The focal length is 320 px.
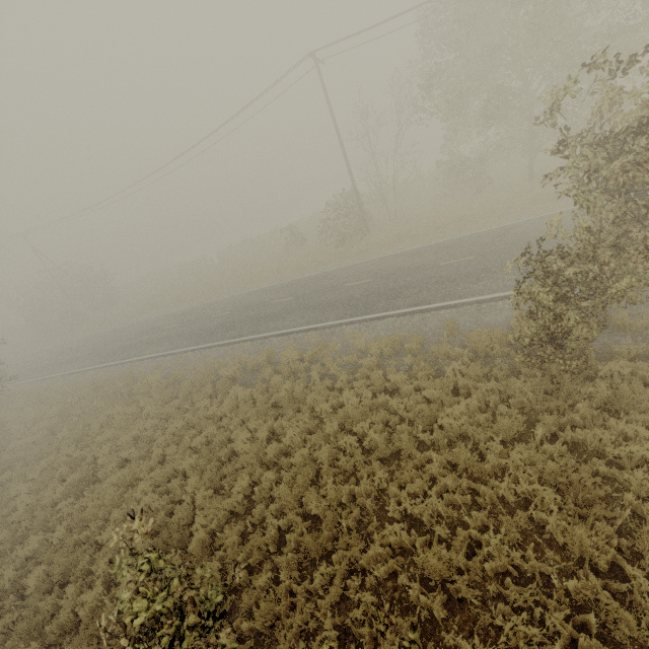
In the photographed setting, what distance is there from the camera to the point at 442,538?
20.4 feet

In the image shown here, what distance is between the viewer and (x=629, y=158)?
19.0 feet

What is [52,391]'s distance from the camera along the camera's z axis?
22.5m

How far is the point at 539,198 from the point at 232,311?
19.5 m

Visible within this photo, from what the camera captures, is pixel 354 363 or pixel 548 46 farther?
pixel 548 46

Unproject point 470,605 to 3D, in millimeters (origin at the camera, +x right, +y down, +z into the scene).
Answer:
(2356, 4556, 5254)

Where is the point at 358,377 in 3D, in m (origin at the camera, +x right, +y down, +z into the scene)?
(1.14, 1.79, 10.91)

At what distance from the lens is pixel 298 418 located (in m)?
10.3

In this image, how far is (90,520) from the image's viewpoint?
991cm

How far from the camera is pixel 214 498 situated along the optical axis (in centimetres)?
871

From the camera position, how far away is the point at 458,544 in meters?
5.74

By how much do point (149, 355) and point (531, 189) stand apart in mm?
25987

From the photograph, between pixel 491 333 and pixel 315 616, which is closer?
pixel 315 616

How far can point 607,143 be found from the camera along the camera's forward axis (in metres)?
6.67

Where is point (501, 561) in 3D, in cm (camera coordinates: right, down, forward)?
(299, 400, 549)

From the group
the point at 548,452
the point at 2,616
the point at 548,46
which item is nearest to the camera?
the point at 548,452

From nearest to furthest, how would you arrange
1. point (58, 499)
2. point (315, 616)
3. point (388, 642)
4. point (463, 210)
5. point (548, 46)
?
point (388, 642) → point (315, 616) → point (58, 499) → point (548, 46) → point (463, 210)

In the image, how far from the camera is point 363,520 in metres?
7.06

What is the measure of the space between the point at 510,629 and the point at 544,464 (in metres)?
2.57

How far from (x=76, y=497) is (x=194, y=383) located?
5696 mm

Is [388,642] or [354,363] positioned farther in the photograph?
[354,363]

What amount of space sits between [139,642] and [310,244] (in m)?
28.9
